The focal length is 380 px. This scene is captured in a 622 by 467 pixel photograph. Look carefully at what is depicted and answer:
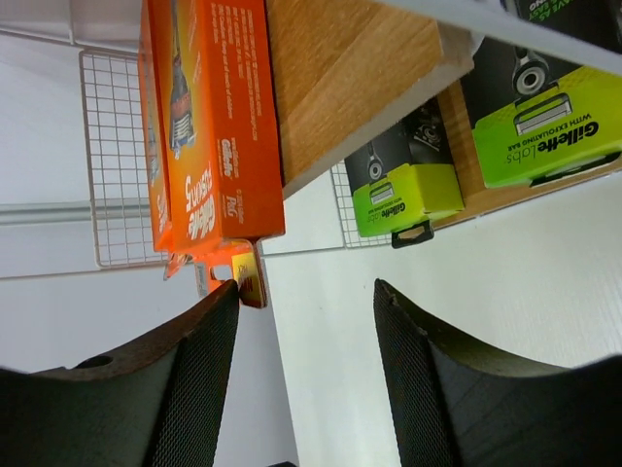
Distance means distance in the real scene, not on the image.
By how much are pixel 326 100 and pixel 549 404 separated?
0.091 m

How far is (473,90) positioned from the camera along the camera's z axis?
274 millimetres

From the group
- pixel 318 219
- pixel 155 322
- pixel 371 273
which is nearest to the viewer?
pixel 371 273

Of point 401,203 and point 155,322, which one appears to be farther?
point 155,322

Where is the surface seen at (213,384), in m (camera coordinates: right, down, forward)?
(-0.027, 0.043, 0.107)

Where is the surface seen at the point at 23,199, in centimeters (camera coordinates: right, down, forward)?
(-48.0, -5.8, 63.1)

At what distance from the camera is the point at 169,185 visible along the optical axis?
227mm

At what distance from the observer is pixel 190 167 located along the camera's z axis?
0.543 feet

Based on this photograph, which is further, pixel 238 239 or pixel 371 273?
pixel 371 273

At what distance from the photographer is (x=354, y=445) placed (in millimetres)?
566

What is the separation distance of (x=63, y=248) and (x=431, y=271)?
640 millimetres

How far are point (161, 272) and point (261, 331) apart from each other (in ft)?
0.801

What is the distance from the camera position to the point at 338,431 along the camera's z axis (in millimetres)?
602

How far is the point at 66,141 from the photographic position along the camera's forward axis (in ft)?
1.543

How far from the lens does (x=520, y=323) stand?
12.93 inches

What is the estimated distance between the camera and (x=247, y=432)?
0.768 m

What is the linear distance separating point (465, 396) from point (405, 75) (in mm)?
64

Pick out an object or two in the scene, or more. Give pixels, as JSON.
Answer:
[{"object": "white wire grid", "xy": [117, 165]}]
